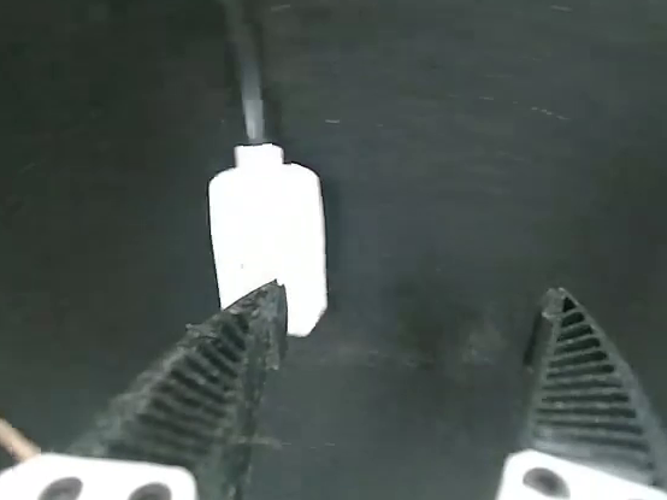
**Question:** I'm wondering how far the spot at (387, 407) is from the white socket block at pixel (269, 236). A rough figure will do. Answer in a sentence.
**Answer:** Measured in 3D, the distance from the white socket block at pixel (269, 236) to the spot at (387, 407) is 3 inches.

**Question:** I'm wondering how far the spot at (666, 466) is from the spot at (487, 253). A rough figure will do. Answer in a sentence.
**Answer:** Measured in 3D, the distance from the spot at (487, 253) to the spot at (666, 466) is 4 inches.

**Question:** I'm wondering how far the spot at (332, 221) is from the spot at (236, 370). A rough figure will do. Answer in a sentence.
**Answer:** Measured in 3D, the distance from the spot at (236, 370) to the spot at (332, 221) is 3 inches.

**Question:** I'm wondering how far the spot at (384, 158) is from the spot at (631, 45). A rough figure will do. Answer in a sentence.
**Answer:** Measured in 3D, the distance from the spot at (631, 45) to the spot at (384, 158) is 3 inches.

